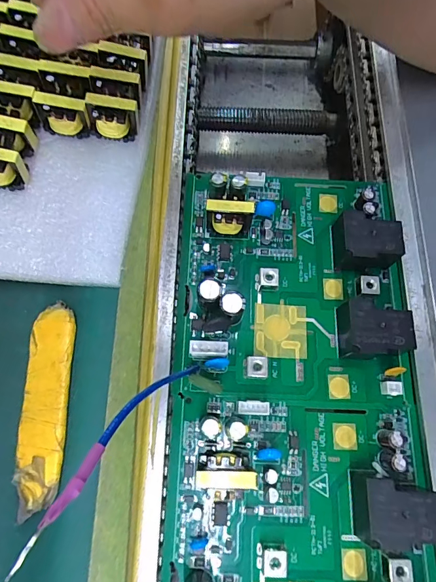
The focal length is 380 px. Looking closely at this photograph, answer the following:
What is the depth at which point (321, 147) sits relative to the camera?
366mm

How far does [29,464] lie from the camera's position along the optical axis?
0.168 m

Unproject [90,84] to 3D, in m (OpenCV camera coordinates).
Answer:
(-0.067, -0.108, 0.201)

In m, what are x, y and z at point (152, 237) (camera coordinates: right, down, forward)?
(-0.035, -0.029, 0.206)

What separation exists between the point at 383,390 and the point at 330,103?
12.15 inches

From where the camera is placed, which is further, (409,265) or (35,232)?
(409,265)

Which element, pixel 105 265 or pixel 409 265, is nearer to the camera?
pixel 105 265

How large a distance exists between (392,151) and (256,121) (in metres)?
0.136

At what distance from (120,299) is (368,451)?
14.3 centimetres

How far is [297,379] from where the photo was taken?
19.7 cm

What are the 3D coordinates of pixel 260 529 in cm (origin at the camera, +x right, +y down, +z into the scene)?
(1.9, 10.9, 17.6)

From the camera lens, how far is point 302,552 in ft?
0.568

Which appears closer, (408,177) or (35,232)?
(35,232)

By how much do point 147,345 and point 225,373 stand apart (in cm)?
4.2

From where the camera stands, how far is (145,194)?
0.688ft

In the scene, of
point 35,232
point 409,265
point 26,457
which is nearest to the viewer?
point 26,457

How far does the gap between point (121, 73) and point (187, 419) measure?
0.588 ft

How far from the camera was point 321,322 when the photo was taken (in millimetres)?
207

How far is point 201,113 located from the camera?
330 millimetres

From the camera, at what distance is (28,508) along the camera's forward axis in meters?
0.163

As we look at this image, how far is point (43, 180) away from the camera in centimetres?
20.1

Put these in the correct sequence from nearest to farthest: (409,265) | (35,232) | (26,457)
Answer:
1. (26,457)
2. (35,232)
3. (409,265)

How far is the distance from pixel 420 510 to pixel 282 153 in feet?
0.987
